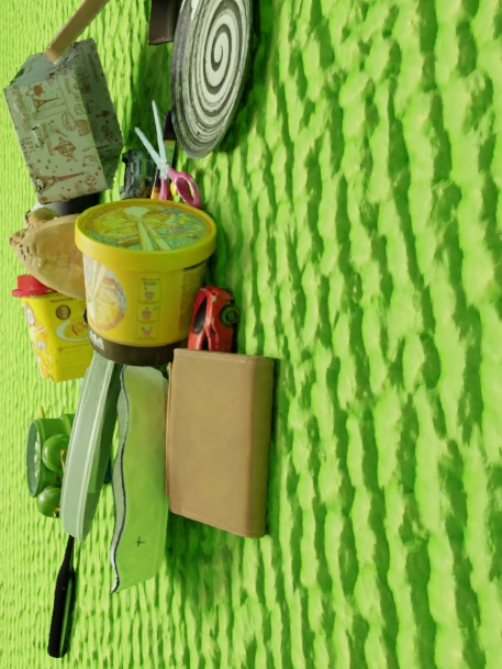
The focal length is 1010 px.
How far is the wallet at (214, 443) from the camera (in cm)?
76.3
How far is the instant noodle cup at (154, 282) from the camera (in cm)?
86.6
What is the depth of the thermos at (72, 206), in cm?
126.7
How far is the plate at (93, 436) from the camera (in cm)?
99.7
